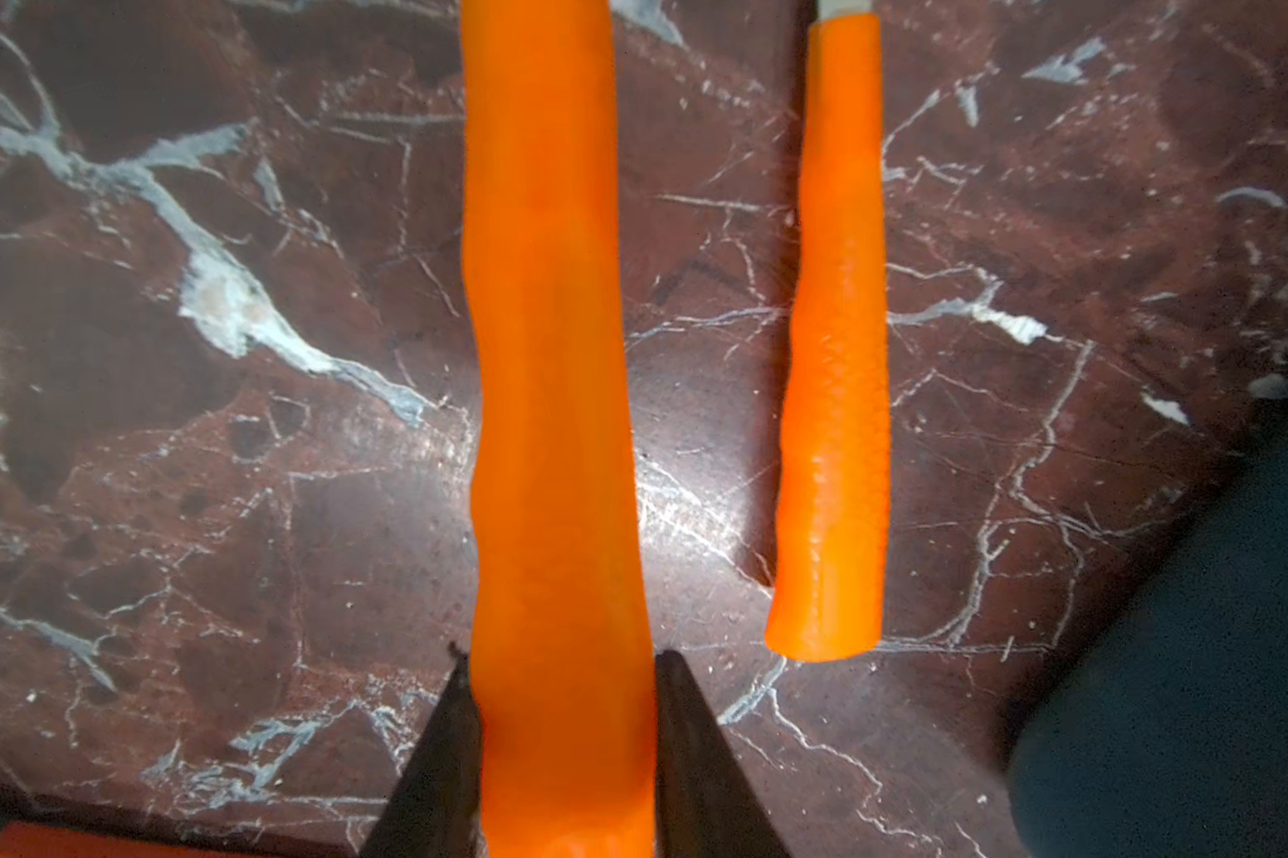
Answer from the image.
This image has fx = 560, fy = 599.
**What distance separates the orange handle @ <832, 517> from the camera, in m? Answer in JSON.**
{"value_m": 0.137}

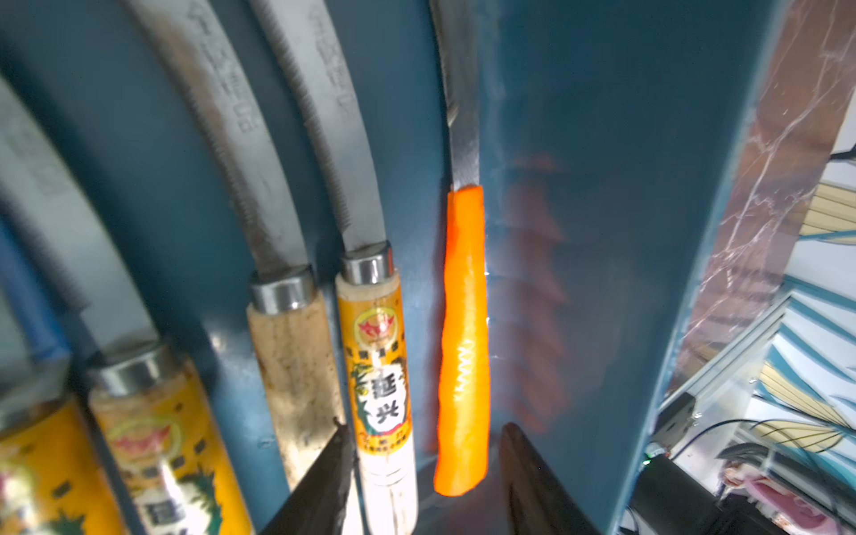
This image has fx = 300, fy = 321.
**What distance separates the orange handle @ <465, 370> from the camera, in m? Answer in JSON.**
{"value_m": 0.134}

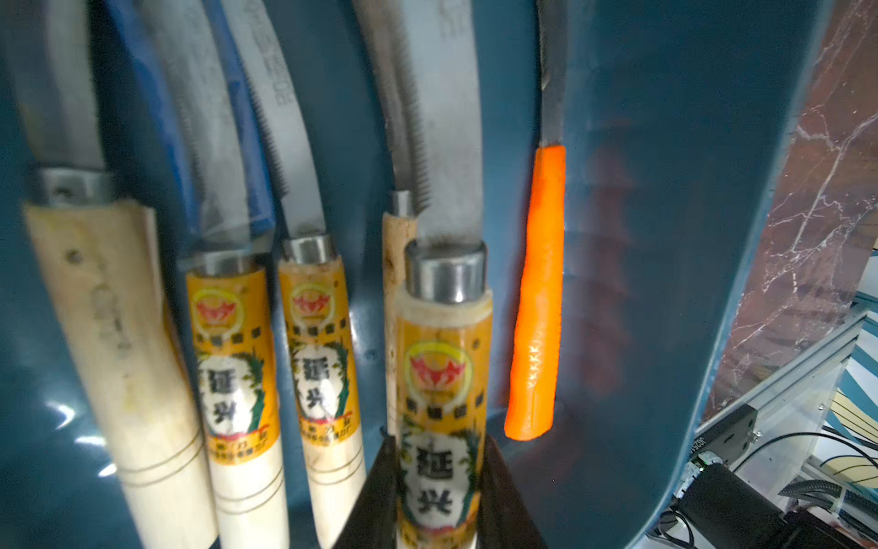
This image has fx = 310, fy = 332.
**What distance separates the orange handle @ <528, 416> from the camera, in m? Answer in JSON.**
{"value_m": 0.171}

